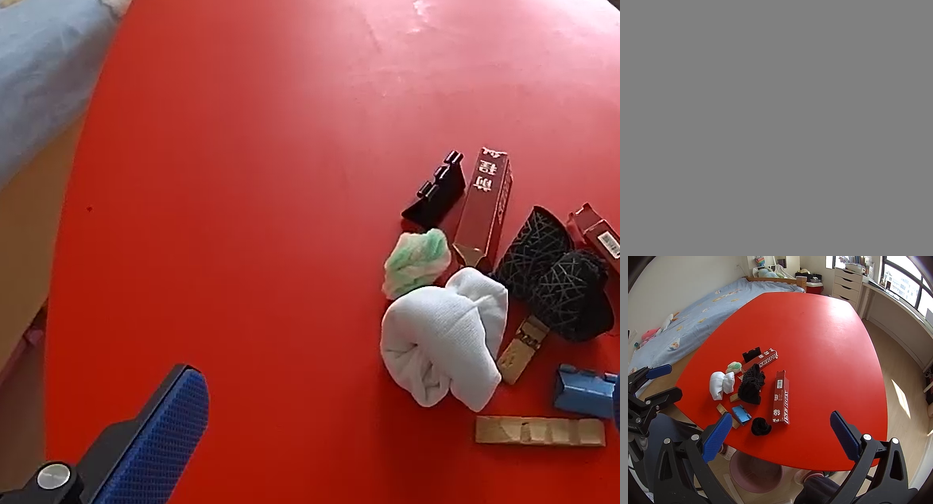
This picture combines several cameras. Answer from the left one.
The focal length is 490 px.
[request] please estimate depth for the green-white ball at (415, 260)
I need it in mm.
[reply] Approximately 217 mm.
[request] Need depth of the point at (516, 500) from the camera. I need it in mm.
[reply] Approximately 164 mm.
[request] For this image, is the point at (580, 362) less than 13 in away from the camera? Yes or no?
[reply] Yes.
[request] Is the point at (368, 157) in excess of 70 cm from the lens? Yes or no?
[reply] No.
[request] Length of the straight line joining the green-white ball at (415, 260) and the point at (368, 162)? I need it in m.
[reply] Approximately 0.086 m.
